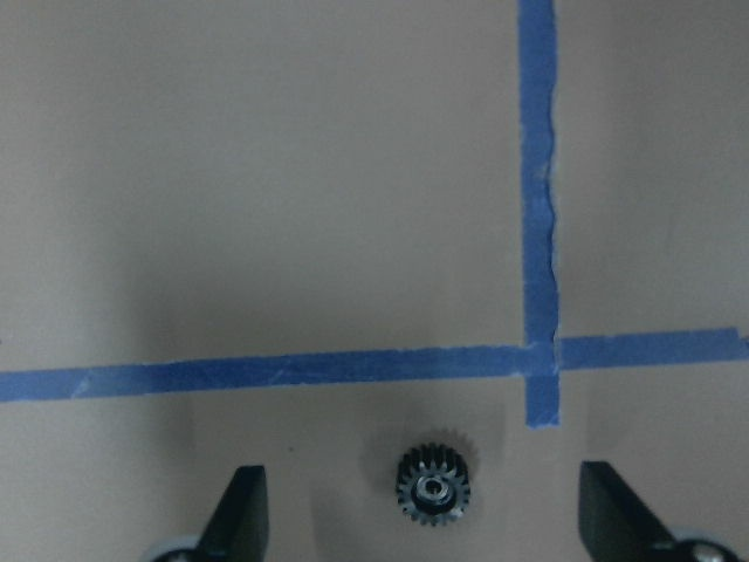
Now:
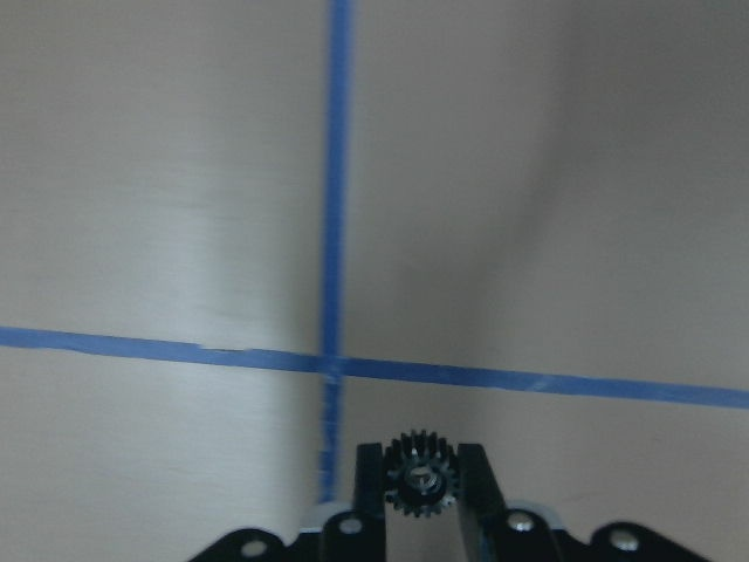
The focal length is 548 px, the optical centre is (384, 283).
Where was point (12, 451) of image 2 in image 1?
out of view
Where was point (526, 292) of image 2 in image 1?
out of view
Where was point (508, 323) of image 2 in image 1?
out of view
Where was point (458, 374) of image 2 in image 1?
out of view
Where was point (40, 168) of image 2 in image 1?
out of view
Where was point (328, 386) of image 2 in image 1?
out of view
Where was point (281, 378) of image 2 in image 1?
out of view
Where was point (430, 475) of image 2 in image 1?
moved
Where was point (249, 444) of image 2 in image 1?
out of view
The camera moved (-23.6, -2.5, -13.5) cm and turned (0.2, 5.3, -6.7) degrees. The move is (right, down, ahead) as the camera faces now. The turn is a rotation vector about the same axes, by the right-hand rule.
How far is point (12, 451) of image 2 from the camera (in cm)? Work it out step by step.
Same point in image 1: out of view, so can't triangulate
Depth by eye: about 29.3 cm
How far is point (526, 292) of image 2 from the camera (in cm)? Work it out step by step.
Same point in image 1: out of view, so can't triangulate
Depth by eye: about 27.2 cm
